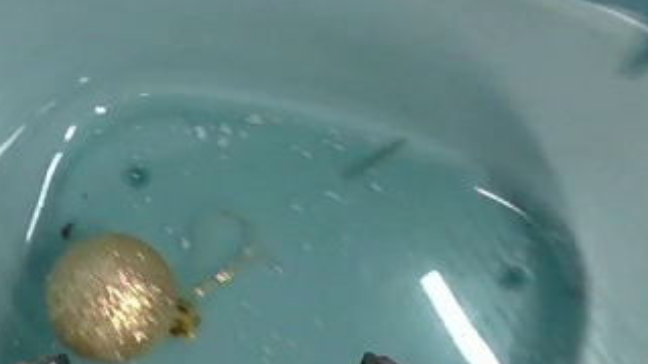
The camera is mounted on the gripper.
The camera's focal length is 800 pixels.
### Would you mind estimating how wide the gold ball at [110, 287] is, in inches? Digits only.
1.4

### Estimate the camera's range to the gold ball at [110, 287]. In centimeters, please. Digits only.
22.0

